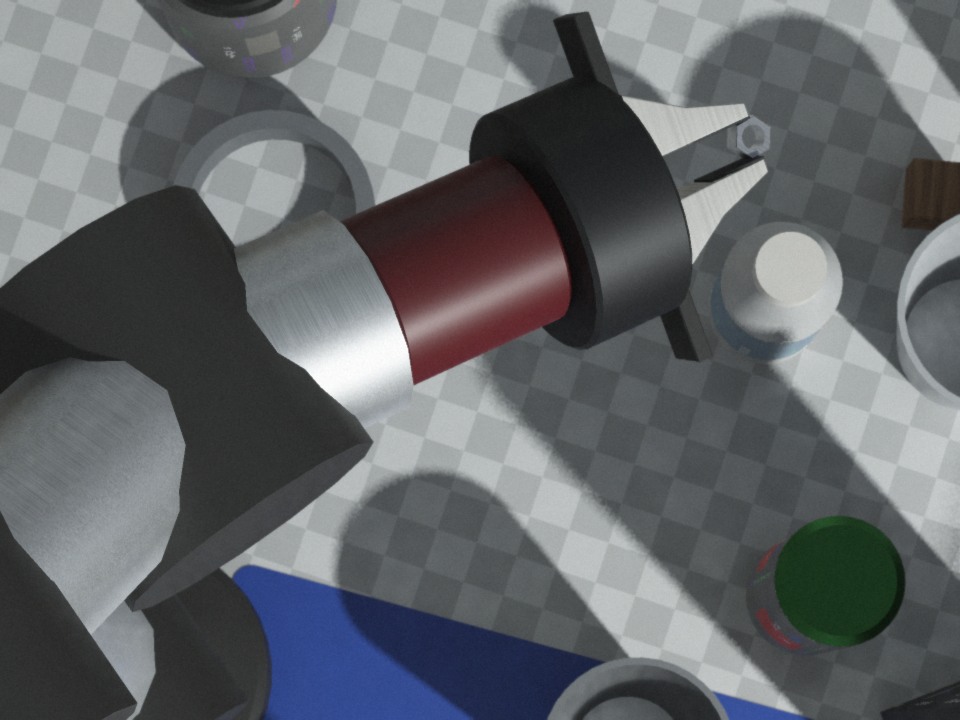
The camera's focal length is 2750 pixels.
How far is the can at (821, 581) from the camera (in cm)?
111.7
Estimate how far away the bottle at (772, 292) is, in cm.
116.5
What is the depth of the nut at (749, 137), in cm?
98.2
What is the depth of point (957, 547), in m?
1.247
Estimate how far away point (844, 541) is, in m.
1.114
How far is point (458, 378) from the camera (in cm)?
125.8
